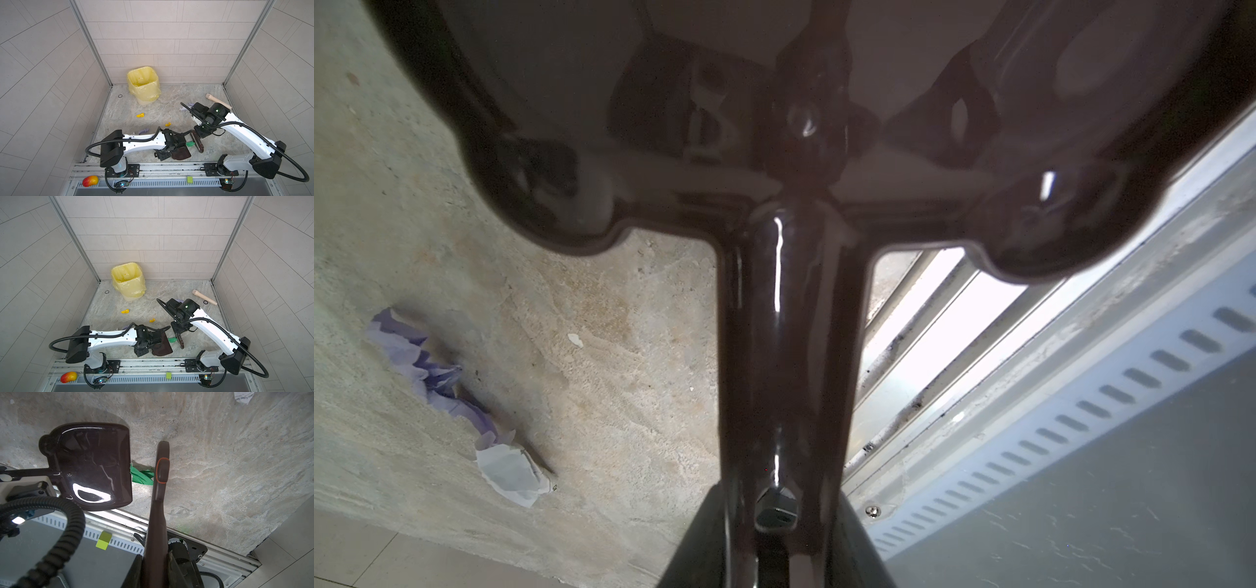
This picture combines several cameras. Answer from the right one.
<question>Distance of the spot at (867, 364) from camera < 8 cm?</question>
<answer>no</answer>
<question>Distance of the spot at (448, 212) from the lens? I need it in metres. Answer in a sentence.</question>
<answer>The spot at (448, 212) has a depth from the camera of 0.143 m.</answer>
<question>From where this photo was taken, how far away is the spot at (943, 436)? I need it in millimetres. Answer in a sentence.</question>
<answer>From where the picture was taken, the spot at (943, 436) is about 180 mm away.</answer>
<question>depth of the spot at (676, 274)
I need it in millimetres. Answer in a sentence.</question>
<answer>The camera is separated from the spot at (676, 274) by 147 mm.</answer>
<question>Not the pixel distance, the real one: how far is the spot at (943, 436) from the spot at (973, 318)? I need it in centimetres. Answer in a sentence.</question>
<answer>Measured in 3D, the distance from the spot at (943, 436) to the spot at (973, 318) is 7.3 cm.</answer>
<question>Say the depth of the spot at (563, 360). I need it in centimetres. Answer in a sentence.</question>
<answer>The spot at (563, 360) lies at roughly 18.6 cm from the camera.</answer>
